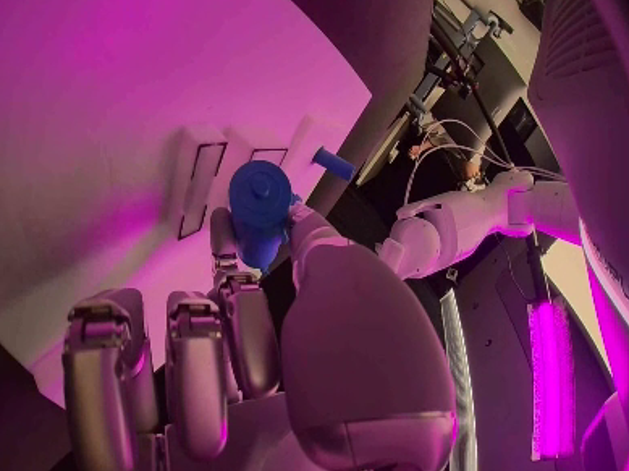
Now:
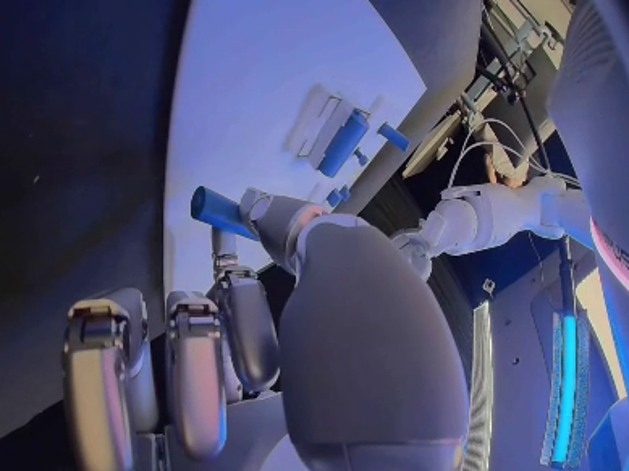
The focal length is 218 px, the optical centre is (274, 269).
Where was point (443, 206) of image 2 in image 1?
[400, 228]
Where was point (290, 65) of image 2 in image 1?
[108, 127]
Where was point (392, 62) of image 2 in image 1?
[317, 68]
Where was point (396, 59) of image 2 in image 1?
[324, 63]
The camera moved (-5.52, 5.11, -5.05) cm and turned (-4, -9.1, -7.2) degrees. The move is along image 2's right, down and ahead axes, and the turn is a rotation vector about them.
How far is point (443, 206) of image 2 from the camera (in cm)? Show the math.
In image 1: (400, 228)
Lens distortion: too large to triangulate
Depth by eye ≈ 34.3 cm
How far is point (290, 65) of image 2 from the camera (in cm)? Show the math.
In image 1: (108, 127)
Lens distortion: too large to triangulate
Depth by eye ≈ 11.6 cm
